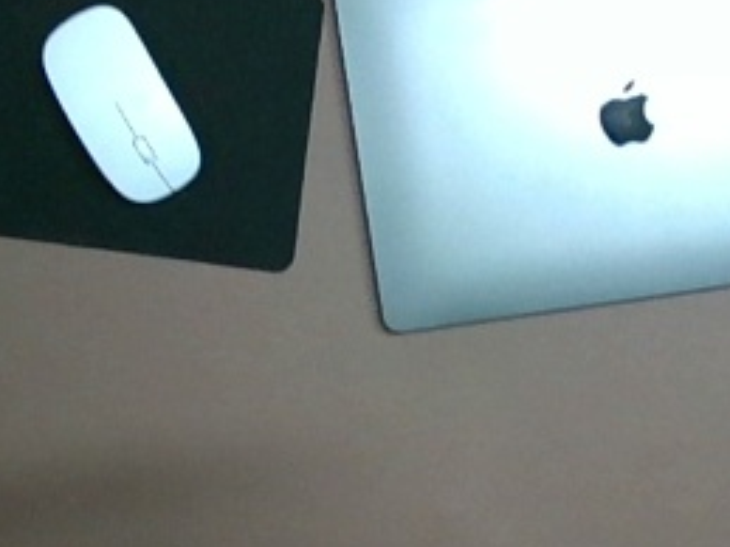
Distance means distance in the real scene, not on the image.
Q1. how far apart the spot at pixel <407, 390> and the spot at pixel <365, 139>
Round it. Answer in a sentence.
A1. The segment joining the spot at pixel <407, 390> and the spot at pixel <365, 139> has a length of 15 cm.

Q2. Find the real distance, not the image one, between the spot at pixel <105, 539> and the spot at pixel <463, 382>. Round it. Answer in a sentence.
A2. As the crow flies, the spot at pixel <105, 539> to the spot at pixel <463, 382> is 24 cm.

Q3. what is distance of the spot at pixel <477, 232> to the camera
Round it. Answer in a sentence.
A3. The range from the camera to the spot at pixel <477, 232> is 63 cm.

Q4. How far is the spot at pixel <108, 441> from me, looking through this camera? Round it. Answer in a sentence.
A4. From the viewpoint of this photo, the spot at pixel <108, 441> is 65 cm away.

Q5. Find the depth of the spot at pixel <365, 139>. Round it. Answer in a sentence.
A5. In camera coordinates, the spot at pixel <365, 139> has a depth of 63 cm.

Q6. Distance of the spot at pixel <407, 390> from the lens? Round it. Answer in a sentence.
A6. The camera sees the spot at pixel <407, 390> at a depth of 64 cm.

Q7. distance the spot at pixel <477, 232> and the spot at pixel <649, 435>
Round it. Answer in a sentence.
A7. The spot at pixel <477, 232> and the spot at pixel <649, 435> are 16 cm apart.

